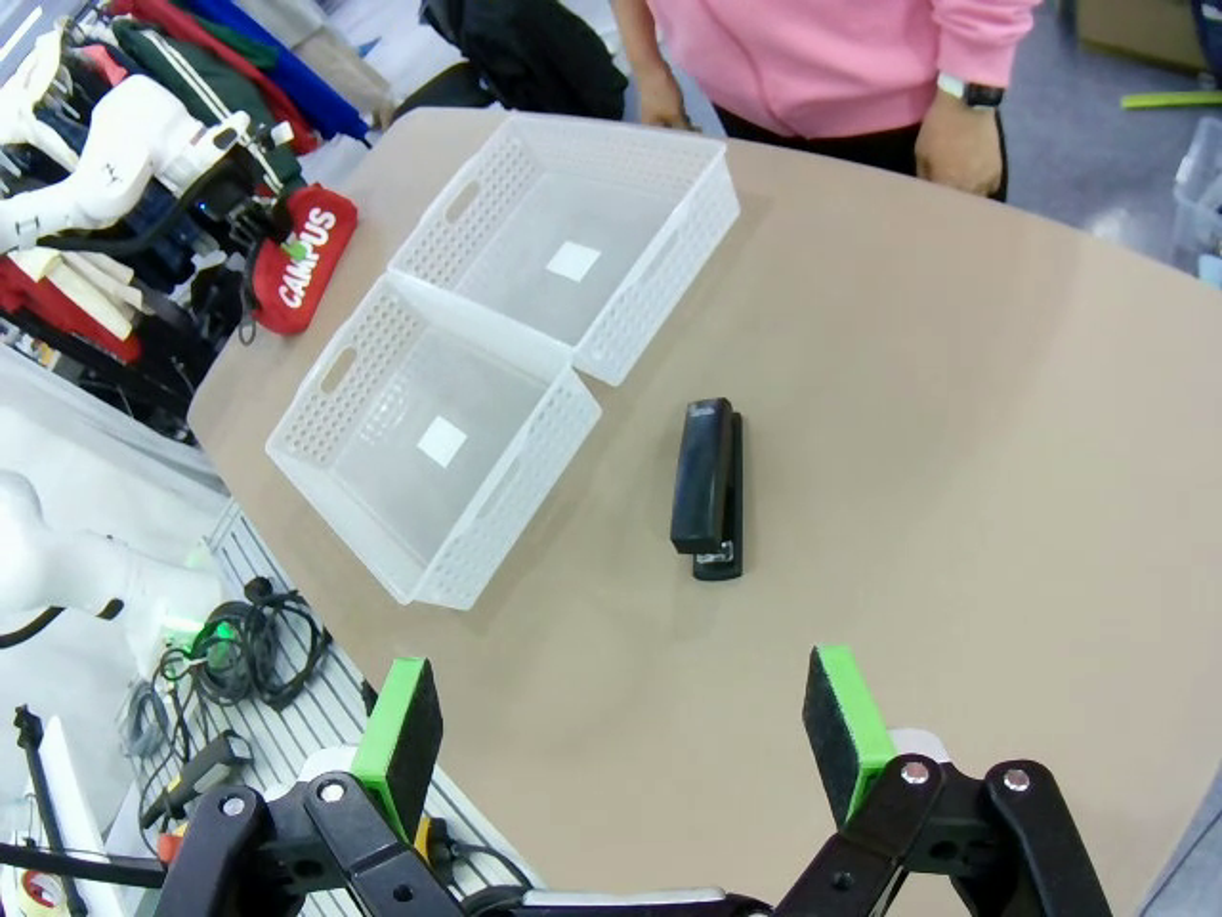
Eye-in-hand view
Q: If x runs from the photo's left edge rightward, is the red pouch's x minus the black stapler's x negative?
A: yes
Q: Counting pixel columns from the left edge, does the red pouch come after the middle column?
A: no
